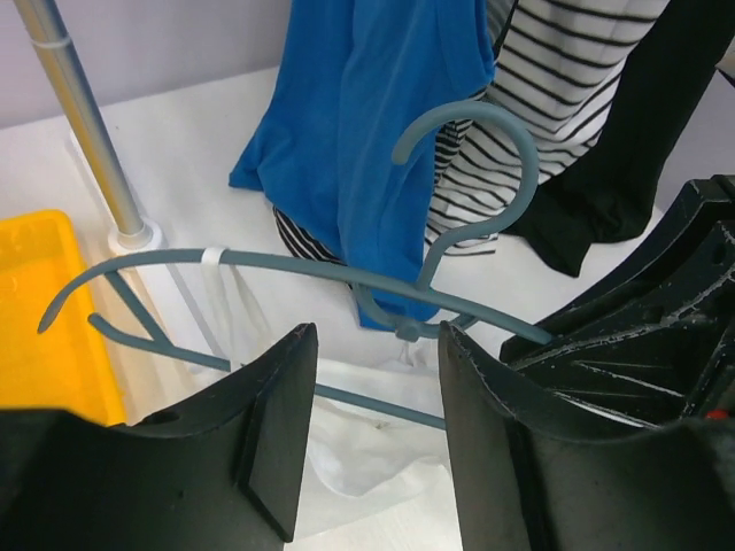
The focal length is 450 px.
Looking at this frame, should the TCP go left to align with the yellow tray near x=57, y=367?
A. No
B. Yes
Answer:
B
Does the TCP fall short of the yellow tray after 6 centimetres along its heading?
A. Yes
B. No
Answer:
A
